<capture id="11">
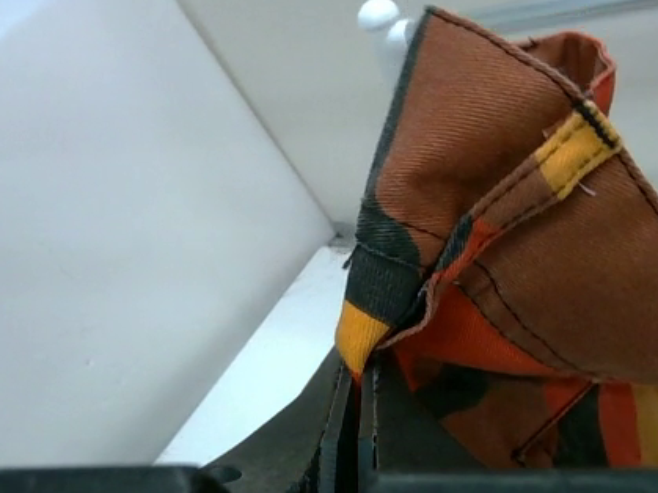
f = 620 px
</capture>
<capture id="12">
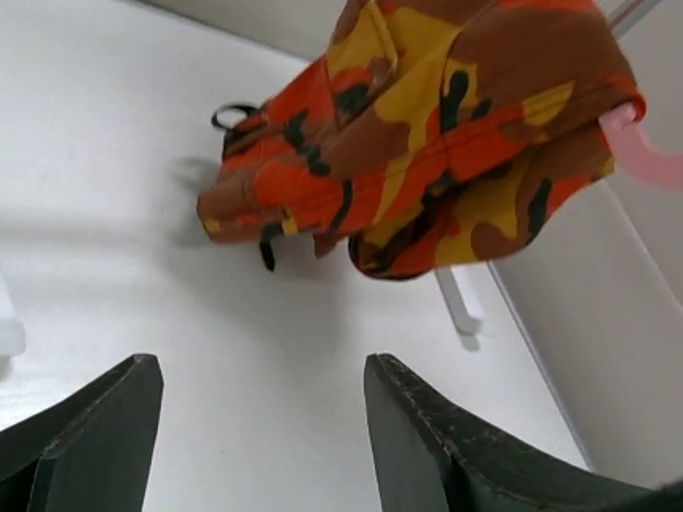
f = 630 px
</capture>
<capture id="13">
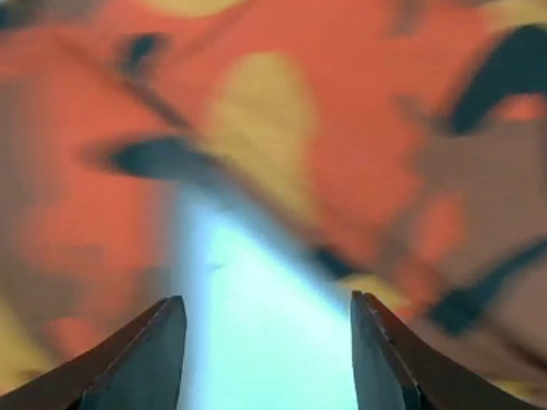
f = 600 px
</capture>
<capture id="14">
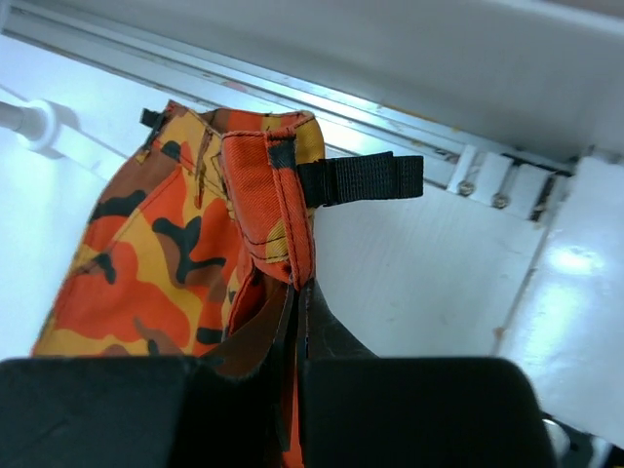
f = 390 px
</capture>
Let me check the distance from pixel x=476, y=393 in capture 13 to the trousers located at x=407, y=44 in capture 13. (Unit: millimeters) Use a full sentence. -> The estimated distance from the trousers located at x=407, y=44 in capture 13 to pixel x=476, y=393 in capture 13 is 195 mm.
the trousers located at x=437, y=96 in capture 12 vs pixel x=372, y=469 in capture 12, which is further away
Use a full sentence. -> Of the trousers located at x=437, y=96 in capture 12 and pixel x=372, y=469 in capture 12, the camera is farther from pixel x=372, y=469 in capture 12.
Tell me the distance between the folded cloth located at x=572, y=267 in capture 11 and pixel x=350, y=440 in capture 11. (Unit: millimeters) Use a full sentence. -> The distance of the folded cloth located at x=572, y=267 in capture 11 from pixel x=350, y=440 in capture 11 is about 55 mm.
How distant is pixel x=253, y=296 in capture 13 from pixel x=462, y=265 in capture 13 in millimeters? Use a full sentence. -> The segment joining pixel x=462, y=265 in capture 13 and pixel x=253, y=296 in capture 13 has a length of 93 mm.
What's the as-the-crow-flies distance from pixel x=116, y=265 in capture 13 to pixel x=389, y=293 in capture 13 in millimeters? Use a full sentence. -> The vector from pixel x=116, y=265 in capture 13 to pixel x=389, y=293 in capture 13 has a length of 134 mm.
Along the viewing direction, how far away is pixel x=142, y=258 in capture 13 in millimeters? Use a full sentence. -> The estimated depth of pixel x=142, y=258 in capture 13 from the camera is 288 mm.
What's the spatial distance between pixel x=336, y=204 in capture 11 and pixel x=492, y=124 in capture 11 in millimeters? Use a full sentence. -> Measured in 3D, the distance from pixel x=336, y=204 in capture 11 to pixel x=492, y=124 in capture 11 is 1010 mm.
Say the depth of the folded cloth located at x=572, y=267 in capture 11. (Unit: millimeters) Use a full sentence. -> Measured from the camera, the folded cloth located at x=572, y=267 in capture 11 is 115 mm away.
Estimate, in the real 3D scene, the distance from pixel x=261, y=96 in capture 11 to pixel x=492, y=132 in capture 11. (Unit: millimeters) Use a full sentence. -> The 3D distance between pixel x=261, y=96 in capture 11 and pixel x=492, y=132 in capture 11 comes to 940 mm.
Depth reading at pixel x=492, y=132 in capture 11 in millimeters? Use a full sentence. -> Along the camera's viewing axis, pixel x=492, y=132 in capture 11 is 108 mm out.
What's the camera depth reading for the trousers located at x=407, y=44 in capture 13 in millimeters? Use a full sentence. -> The trousers located at x=407, y=44 in capture 13 appears at a camera distance of 253 mm.
